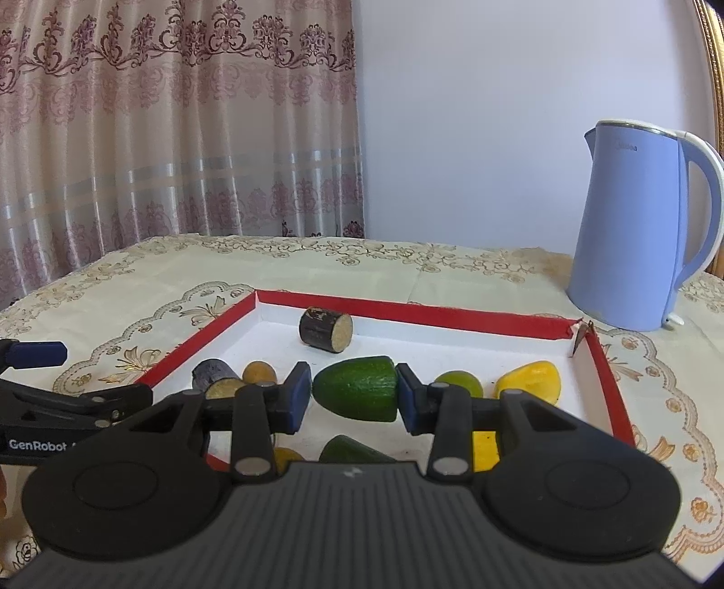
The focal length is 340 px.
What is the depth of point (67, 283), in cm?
47.8
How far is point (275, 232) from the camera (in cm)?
112.9
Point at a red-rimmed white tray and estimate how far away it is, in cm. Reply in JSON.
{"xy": [435, 340], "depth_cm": 28.4}
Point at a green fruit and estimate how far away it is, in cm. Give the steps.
Pixel: (355, 387)
Edges: (354, 358), (354, 419)
Apparent size = 419 − 358 = 61 px
True size ≈ 2.5 cm
Distance from the camera = focal length × true size / apparent size = 340 × 2.5 / 61 = 13.9 cm
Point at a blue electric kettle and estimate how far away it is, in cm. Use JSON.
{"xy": [629, 271], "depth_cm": 27.4}
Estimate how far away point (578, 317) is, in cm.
31.9
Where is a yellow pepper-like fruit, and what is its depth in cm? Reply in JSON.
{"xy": [539, 379], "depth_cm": 19.1}
